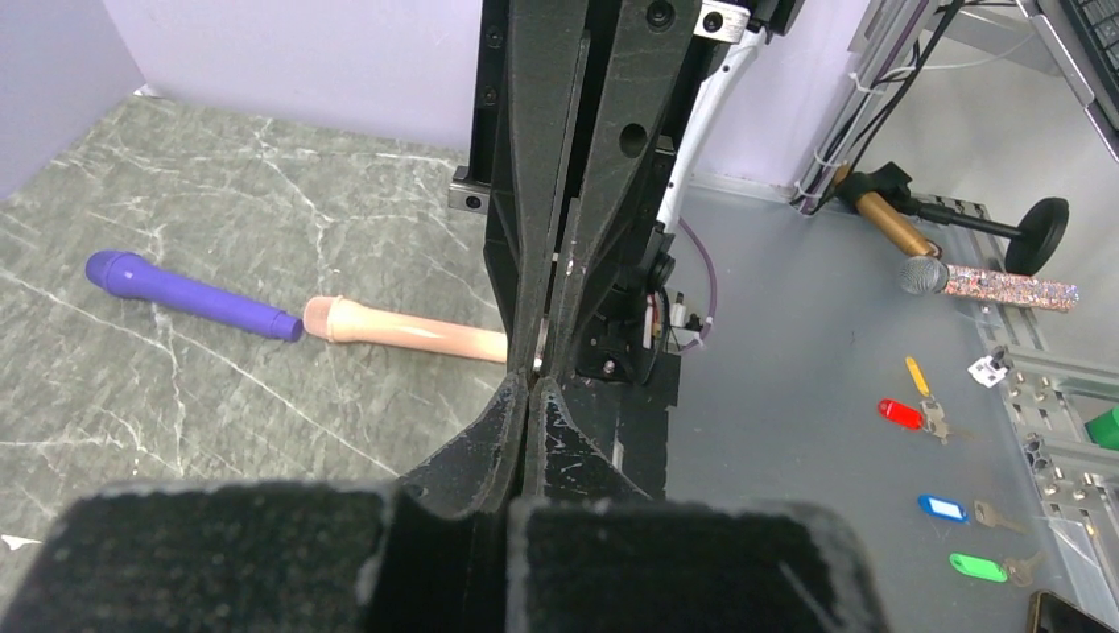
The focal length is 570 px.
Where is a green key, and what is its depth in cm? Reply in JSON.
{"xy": [973, 566], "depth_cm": 52.4}
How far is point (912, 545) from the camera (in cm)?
53.3
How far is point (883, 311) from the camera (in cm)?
71.0
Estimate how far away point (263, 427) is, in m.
0.545
